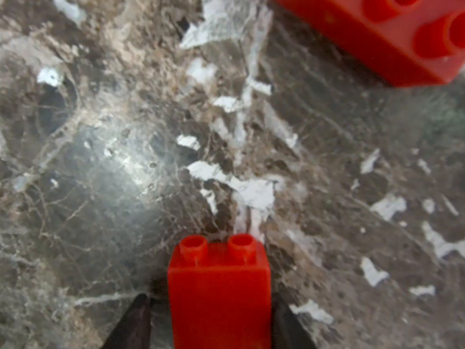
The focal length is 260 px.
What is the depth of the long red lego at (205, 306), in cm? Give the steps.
Physical size ≈ 3.2 cm
Opposite edges: (170, 307), (271, 305)
Size in pixels = √((271 - 170)² + (307 - 305)²) = 101 px
Depth = focal length × physical size / size in pixels = 260 × 3.2 / 101 = 8.2 cm
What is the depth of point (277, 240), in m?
0.094
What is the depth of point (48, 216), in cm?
9.6
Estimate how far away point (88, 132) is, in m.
0.090
